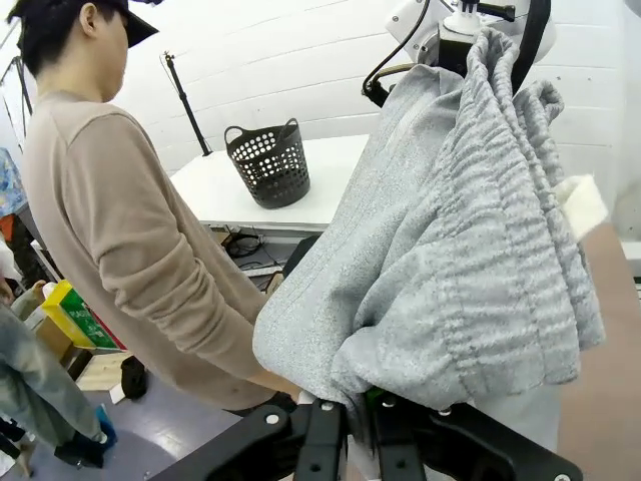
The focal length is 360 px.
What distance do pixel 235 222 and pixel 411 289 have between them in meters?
1.021

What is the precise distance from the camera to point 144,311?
39.7 cm

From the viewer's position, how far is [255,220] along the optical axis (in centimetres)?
104.9

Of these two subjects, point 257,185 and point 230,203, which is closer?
point 257,185

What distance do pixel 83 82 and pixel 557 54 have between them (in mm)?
1629

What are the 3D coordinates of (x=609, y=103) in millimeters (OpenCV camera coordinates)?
(1270, -619, 1127)

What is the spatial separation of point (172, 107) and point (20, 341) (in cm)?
154.9

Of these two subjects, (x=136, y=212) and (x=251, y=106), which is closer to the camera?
(x=136, y=212)

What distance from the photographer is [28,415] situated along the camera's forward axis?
122.8cm

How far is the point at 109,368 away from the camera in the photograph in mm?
1877

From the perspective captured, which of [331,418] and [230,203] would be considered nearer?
[331,418]

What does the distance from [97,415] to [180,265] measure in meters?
1.791

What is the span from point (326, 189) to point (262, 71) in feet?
3.109

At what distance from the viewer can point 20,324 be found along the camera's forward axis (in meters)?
1.208

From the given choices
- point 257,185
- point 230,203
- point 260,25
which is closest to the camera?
point 257,185

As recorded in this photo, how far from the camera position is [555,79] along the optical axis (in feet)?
3.971

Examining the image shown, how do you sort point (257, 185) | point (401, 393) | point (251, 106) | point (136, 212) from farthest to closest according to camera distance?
point (251, 106) > point (257, 185) > point (136, 212) > point (401, 393)

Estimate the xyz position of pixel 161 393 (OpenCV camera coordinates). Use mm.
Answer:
(-823, 774, 1670)

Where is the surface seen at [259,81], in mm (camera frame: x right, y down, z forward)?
(-298, -826, 1693)

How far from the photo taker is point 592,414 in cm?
38.2

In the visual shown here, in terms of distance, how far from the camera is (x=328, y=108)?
1.674 meters

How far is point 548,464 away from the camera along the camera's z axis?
0.065 m

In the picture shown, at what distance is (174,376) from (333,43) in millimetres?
1467
